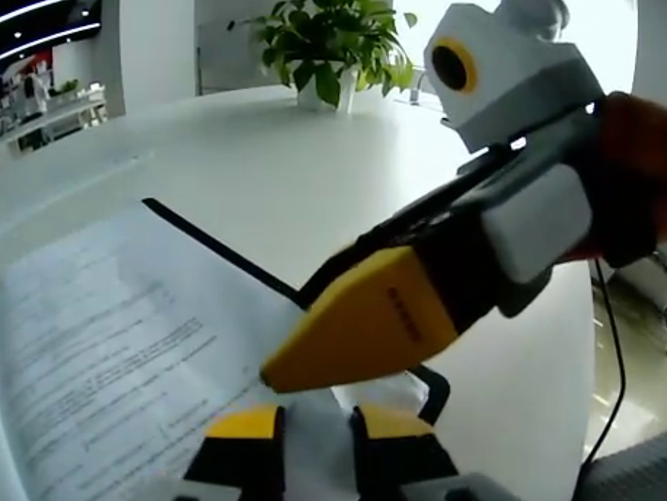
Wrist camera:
Prompt: So how far away from us is the point at [297, 18] in this picture? Tell me briefly.
Response: The depth of the point at [297, 18] is 55.4 cm.

Prompt: I need to know which is nearer the camera, the point at [421, 392] or the point at [149, 70]. Answer in a sentence.
Response: Of the point at [421, 392] and the point at [149, 70], the lower depth value goes to the point at [421, 392].

Prompt: Tell me how far into the scene the point at [324, 141] sits, measured from the camera. Tell me briefly.
Response: The point at [324, 141] sits 45.8 cm from the camera.

Prompt: i need the depth for the point at [459, 490]
Answer in a sentence.
Response: From the viewpoint of this photo, the point at [459, 490] is 5.6 cm away.

Prompt: Tell me if the point at [239, 86] is beyond 120 cm from the camera.
Response: Yes.

Prompt: The point at [479, 67] is how far from the camera? Answer in a sentence.
Response: The point at [479, 67] appears at a camera distance of 9.7 cm.

